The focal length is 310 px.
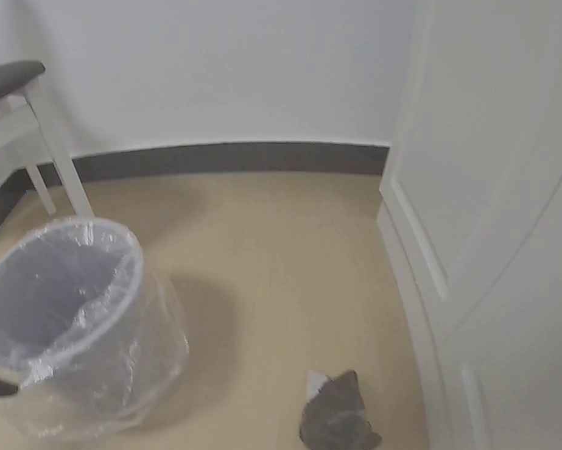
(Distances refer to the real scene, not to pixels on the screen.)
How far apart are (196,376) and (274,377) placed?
0.420ft

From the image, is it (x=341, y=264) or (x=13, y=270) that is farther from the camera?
(x=341, y=264)

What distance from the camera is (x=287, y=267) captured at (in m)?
0.66

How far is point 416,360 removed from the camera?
529 mm

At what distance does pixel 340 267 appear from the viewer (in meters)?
0.68

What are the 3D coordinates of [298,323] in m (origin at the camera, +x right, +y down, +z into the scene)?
(0.036, 0.171, 0.562)

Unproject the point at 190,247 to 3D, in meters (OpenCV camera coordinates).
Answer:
(-0.198, 0.046, 0.687)

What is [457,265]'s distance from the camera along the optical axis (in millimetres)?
437

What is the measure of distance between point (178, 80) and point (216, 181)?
0.29 metres

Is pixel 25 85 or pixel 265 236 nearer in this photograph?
pixel 25 85

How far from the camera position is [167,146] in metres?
0.87

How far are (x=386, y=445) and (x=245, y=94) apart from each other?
31.22 inches

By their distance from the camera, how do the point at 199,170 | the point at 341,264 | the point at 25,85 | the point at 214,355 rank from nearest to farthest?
the point at 25,85 → the point at 214,355 → the point at 341,264 → the point at 199,170

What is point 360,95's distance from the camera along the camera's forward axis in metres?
0.83

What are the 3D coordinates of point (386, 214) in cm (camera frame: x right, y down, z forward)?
(23.5, -3.0, 74.2)

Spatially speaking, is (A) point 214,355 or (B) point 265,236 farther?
(B) point 265,236

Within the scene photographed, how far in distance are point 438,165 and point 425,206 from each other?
0.232ft

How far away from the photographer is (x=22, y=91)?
13.16 inches

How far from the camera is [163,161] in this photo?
88.9 cm

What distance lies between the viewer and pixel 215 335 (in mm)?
521

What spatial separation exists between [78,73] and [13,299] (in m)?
0.66

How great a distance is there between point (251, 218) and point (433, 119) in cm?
43.8

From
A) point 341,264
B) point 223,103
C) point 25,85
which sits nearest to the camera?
point 25,85
